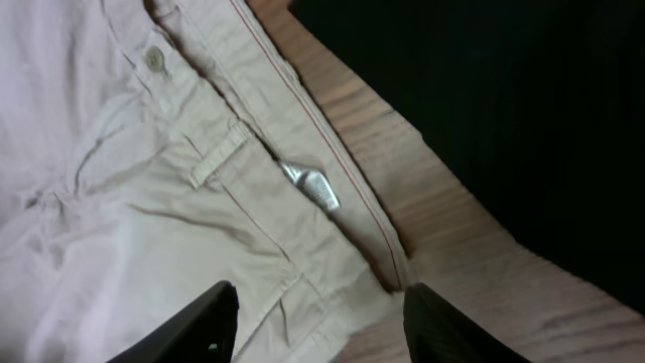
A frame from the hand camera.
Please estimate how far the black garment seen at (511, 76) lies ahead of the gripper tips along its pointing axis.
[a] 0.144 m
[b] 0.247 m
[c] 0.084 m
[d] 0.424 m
c
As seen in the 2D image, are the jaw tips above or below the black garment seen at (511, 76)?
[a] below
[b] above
a
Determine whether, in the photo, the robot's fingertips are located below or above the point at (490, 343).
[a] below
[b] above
b
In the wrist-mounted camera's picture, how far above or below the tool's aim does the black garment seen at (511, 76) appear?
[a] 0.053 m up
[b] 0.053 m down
a
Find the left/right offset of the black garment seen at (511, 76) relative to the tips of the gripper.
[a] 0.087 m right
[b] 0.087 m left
a
